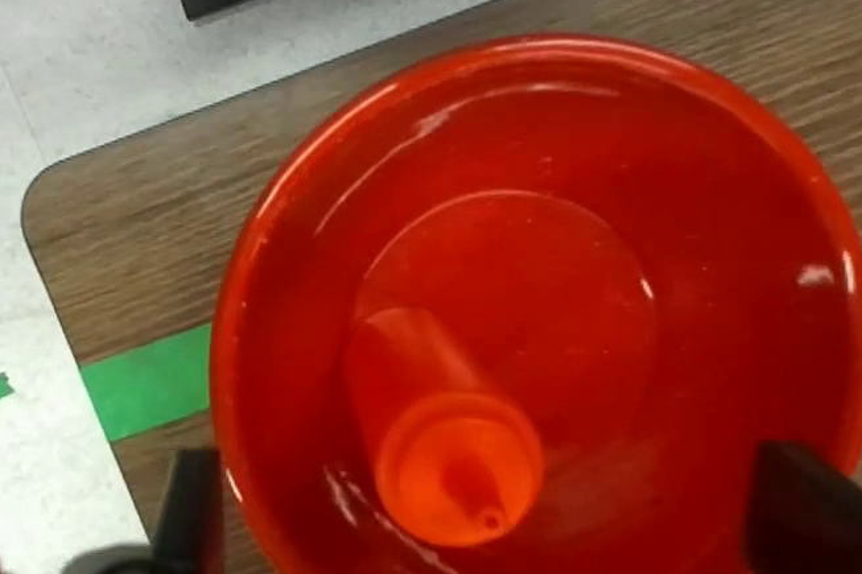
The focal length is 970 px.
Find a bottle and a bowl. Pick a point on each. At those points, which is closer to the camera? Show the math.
Bottle: pixel (453, 442), depth: about 18.9 cm
Bowl: pixel (698, 230), depth: about 25.0 cm
Depths: 18.9 < 25.0
Closer to the camera: bottle
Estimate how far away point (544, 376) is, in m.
0.27
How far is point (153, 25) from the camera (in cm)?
91.8
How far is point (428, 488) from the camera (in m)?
0.19
